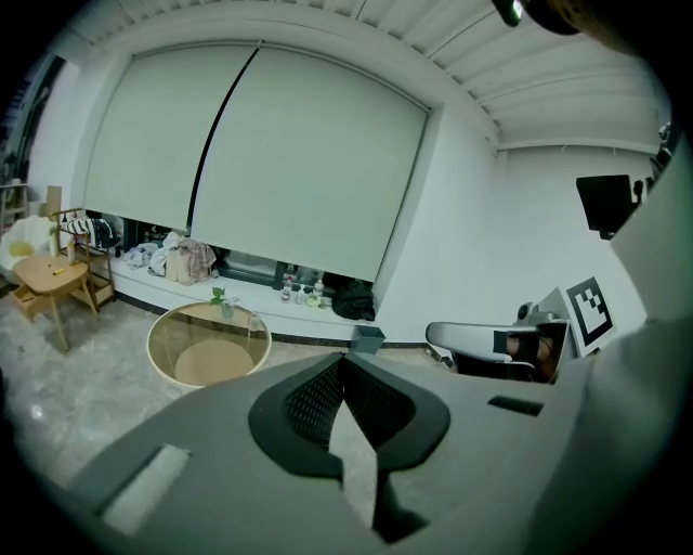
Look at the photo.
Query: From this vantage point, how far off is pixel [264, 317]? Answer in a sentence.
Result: The photo places pixel [264, 317] at a depth of 122cm.
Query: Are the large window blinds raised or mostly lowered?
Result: Mostly lowered
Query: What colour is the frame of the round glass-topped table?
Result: Light wood or tan
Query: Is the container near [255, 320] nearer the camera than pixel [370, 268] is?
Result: yes
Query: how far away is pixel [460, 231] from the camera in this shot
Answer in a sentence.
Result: In camera coordinates, pixel [460, 231] has a depth of 148cm.
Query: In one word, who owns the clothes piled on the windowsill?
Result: Unknown
